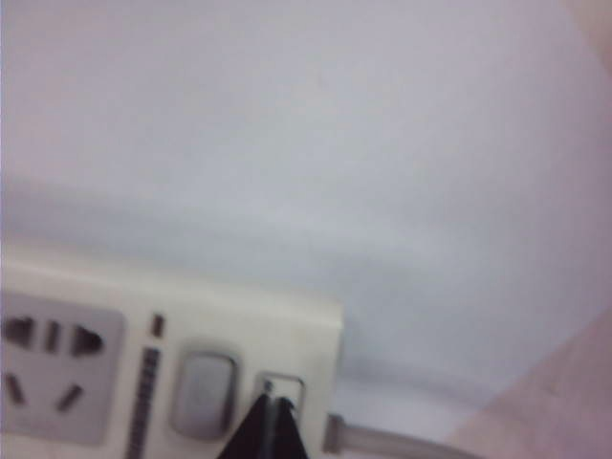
which nearer the surface at (454,199) or the surface at (247,331) = the surface at (247,331)
spatial distance the surface at (454,199) to the surface at (546,126) = 4.3 cm
the surface at (220,138) distance from lens = 14.7 cm
3D dist the surface at (76,354) to the surface at (374,135) = 11.1 cm
